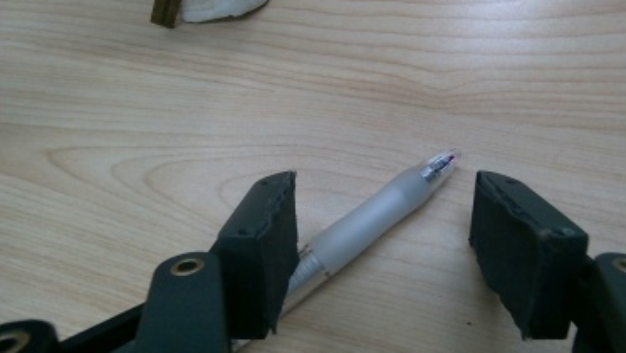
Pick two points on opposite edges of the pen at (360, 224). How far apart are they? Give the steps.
Physical size ≈ 1.1 cm
Edges: (350, 212), (373, 241)
Apparent size = sqrt((373 - 350)^2 + (241 - 212)^2) = 37 px
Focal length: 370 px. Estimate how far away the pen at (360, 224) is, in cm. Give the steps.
Distance = focal length * physical size / apparent size = 370 * 1.1 / 37 = 11.0 cm
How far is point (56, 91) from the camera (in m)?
0.158
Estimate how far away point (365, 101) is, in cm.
13.6
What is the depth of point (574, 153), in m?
0.117
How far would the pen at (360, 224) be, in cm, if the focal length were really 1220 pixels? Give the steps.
Distance = focal length * physical size / apparent size = 1220 * 1.1 / 37 = 36.3 cm
